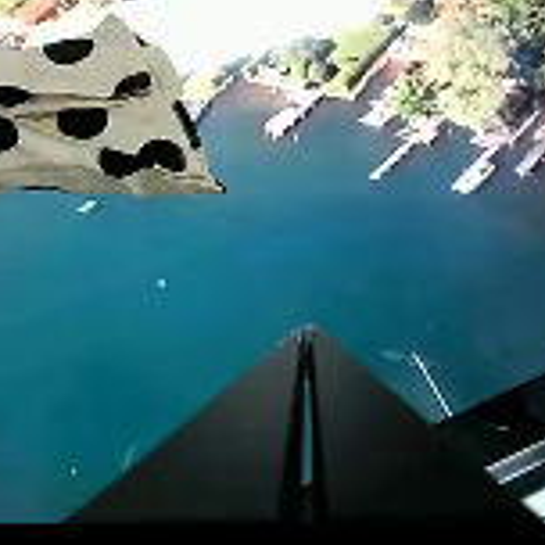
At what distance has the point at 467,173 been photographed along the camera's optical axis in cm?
44.9

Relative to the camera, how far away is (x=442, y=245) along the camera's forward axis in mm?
443

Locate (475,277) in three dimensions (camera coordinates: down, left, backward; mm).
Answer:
(3, -105, -444)

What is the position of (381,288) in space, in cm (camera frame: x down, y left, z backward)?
(0.8, -5.5, -43.5)

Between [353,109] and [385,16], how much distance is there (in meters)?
0.06

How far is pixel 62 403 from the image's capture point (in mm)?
403

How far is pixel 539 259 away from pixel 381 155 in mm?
100

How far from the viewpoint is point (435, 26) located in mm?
455

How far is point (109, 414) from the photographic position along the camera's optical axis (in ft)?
1.33

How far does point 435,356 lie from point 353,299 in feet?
0.17

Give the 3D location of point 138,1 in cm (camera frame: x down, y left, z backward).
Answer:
(-13.9, 6.9, -43.7)

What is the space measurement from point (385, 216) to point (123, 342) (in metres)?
0.14

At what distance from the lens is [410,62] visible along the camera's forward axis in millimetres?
451

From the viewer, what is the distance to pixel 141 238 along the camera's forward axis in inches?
16.49

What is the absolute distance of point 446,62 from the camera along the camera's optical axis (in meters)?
0.45

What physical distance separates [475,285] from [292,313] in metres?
0.10

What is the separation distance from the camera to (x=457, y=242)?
44.5cm

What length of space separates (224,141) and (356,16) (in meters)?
0.10
